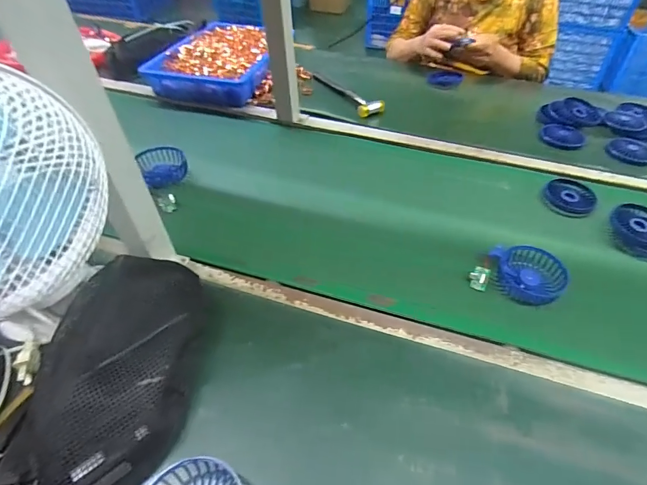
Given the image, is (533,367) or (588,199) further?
(588,199)

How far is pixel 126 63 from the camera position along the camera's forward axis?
96.6cm

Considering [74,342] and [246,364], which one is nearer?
[74,342]

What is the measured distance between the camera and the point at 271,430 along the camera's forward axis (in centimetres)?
41.2

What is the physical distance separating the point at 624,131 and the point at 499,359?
655 millimetres

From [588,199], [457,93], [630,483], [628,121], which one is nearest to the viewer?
[630,483]

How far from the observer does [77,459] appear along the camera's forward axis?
1.163 feet

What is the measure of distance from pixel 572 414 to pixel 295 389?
0.293m

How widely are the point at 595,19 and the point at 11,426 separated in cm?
298.1

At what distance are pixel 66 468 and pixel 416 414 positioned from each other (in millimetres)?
324

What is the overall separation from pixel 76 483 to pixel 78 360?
0.333 feet

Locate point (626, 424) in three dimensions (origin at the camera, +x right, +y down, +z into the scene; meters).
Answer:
(0.311, 0.187, 0.368)

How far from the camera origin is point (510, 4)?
0.966 meters

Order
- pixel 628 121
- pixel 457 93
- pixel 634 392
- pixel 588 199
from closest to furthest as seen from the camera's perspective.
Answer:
pixel 634 392 < pixel 588 199 < pixel 628 121 < pixel 457 93

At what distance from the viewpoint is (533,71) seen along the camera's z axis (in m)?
1.014

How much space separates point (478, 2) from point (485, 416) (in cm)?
104.3

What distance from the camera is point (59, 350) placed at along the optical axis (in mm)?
373

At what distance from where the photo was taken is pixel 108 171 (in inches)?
16.56

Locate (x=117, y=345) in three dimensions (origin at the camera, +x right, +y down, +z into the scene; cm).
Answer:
(-19.9, 10.1, 39.9)

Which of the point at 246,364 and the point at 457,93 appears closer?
the point at 246,364

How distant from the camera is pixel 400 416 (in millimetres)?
412

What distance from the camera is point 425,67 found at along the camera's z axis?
1.126 m

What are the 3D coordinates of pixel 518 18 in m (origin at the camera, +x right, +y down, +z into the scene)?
(0.515, -0.590, 0.973)
